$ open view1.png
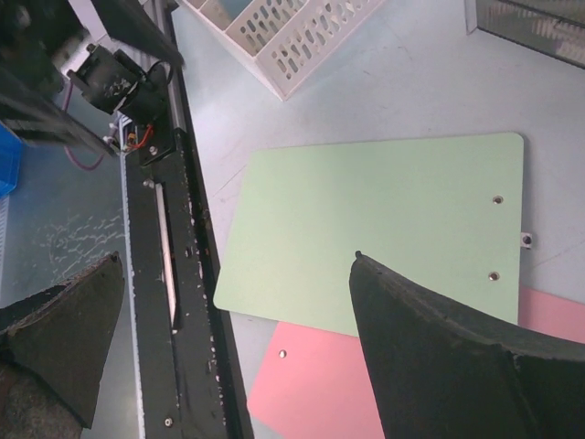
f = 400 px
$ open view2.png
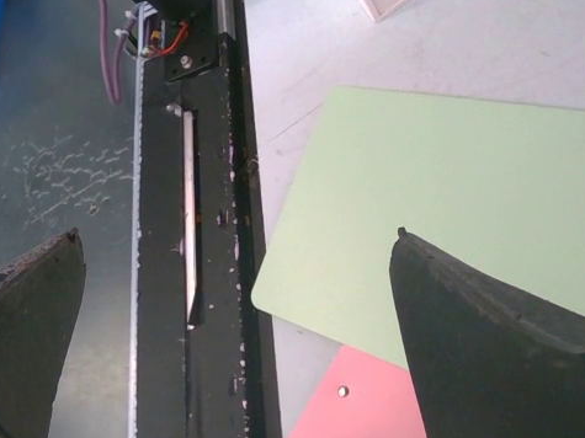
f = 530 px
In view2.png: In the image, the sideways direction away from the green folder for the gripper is left.
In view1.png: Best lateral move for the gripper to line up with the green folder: right.
